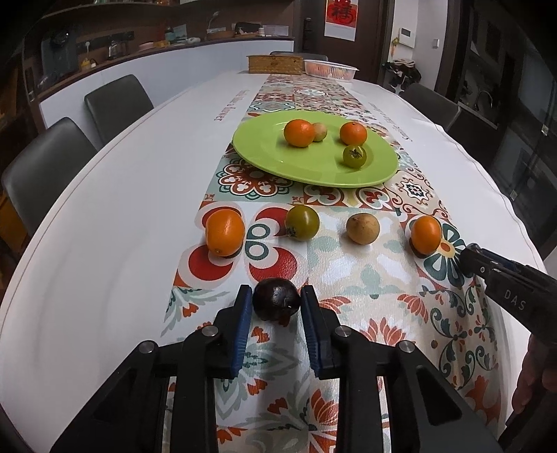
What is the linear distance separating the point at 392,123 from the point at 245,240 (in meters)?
0.47

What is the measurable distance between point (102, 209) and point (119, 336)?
0.17m

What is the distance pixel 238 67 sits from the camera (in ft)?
4.78

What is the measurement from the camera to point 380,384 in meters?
0.10

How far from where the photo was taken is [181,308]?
0.441ft

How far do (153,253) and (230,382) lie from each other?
12.2cm

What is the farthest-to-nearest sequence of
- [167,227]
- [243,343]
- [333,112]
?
[333,112] → [167,227] → [243,343]

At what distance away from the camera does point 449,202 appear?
22.3 cm

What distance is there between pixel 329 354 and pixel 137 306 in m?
0.14

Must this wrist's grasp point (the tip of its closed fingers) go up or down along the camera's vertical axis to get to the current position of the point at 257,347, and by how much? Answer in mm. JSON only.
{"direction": "down", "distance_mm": 34}

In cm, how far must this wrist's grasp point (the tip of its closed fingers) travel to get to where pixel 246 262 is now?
4.0

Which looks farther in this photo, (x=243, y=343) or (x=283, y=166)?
(x=283, y=166)

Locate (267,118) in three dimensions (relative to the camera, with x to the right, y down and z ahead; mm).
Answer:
(-13, -185, 300)

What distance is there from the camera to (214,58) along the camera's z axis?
1368 mm

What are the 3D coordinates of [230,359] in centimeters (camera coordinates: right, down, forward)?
(-1.7, 4.4, 6.7)

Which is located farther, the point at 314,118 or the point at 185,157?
the point at 314,118

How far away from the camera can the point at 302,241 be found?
17.4 centimetres

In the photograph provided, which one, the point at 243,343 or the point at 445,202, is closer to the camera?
the point at 243,343

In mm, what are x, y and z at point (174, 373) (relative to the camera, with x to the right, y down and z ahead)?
(-39, 53, 63)

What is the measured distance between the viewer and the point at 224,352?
7.1cm

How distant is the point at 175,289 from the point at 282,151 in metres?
0.20

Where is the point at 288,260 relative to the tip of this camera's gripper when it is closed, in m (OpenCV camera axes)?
(0.009, -0.017, 0.032)

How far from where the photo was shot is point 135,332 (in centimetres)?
11.8

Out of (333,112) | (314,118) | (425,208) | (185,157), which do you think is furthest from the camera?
(333,112)

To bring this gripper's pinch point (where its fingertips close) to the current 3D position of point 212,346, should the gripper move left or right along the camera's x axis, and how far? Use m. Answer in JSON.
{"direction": "left", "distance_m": 0.024}

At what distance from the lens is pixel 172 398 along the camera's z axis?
3.62 inches

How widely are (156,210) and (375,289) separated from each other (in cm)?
21.6
